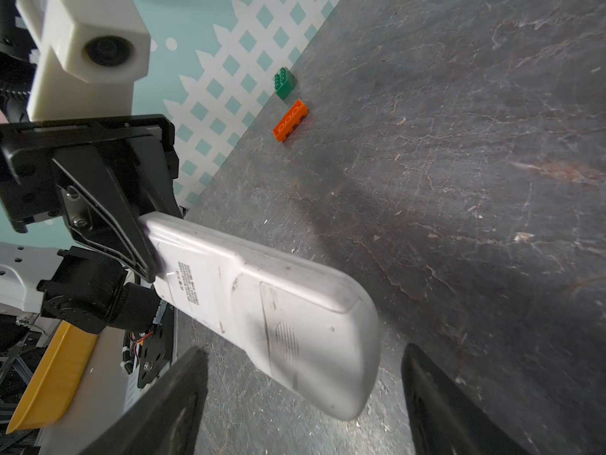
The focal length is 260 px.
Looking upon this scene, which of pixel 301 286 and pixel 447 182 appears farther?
pixel 447 182

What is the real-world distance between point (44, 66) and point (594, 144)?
0.913 feet

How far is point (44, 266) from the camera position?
31.7cm

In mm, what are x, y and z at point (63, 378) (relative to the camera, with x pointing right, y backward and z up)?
(-499, -546, -293)

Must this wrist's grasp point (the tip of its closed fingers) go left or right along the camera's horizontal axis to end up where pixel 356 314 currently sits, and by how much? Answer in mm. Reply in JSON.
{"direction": "right", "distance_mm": 17}

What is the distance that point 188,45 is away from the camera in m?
0.518

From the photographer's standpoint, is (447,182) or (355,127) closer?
(447,182)

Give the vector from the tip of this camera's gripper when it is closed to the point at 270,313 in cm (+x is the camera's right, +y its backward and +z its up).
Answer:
(-1.2, -0.3, 1.6)

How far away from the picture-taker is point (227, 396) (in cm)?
24.3

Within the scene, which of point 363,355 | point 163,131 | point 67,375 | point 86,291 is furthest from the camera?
point 67,375

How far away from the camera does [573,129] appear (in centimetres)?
14.1

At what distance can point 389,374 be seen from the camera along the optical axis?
0.509ft

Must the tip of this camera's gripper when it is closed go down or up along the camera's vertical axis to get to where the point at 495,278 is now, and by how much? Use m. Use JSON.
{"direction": "up", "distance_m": 0.021}

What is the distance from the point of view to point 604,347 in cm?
10.4

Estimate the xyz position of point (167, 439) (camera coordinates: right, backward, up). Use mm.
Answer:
(-39, -76, -57)

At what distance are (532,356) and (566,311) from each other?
0.024 meters

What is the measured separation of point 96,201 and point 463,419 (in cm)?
17.8

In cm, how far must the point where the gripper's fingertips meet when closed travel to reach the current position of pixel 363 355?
2.5

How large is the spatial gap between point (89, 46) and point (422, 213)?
0.668 ft

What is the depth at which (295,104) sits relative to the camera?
1.287ft

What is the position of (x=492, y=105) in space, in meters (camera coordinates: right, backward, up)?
(0.137, -0.180, 0.082)

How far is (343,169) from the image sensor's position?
266 mm

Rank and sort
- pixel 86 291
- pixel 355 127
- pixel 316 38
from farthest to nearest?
1. pixel 316 38
2. pixel 86 291
3. pixel 355 127

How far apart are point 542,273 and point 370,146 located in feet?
0.549

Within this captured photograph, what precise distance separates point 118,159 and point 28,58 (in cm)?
9.3

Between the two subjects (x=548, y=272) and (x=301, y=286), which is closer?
(x=301, y=286)

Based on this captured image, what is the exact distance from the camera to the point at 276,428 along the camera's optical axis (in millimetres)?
193
